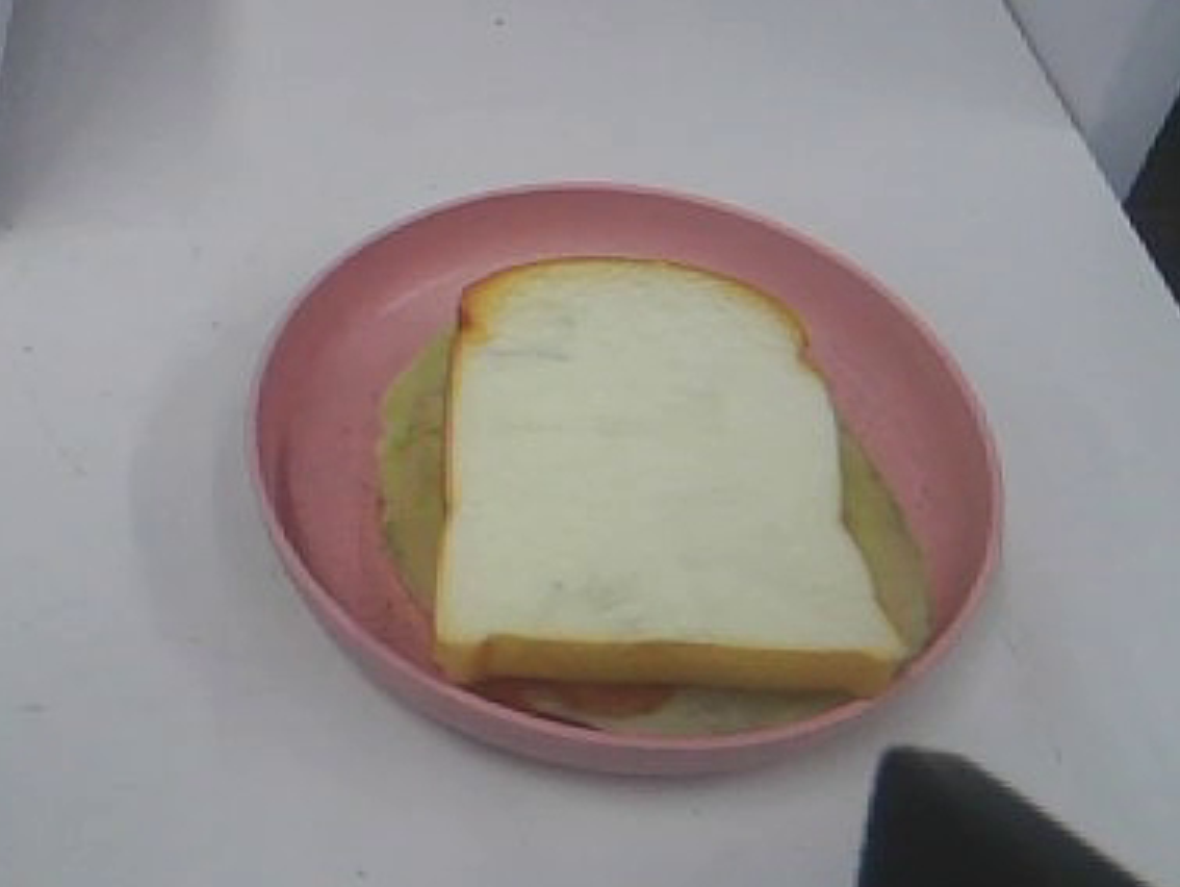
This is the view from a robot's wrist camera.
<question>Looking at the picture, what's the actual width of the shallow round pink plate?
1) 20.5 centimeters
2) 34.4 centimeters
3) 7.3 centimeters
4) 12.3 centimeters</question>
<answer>1) 20.5 centimeters</answer>
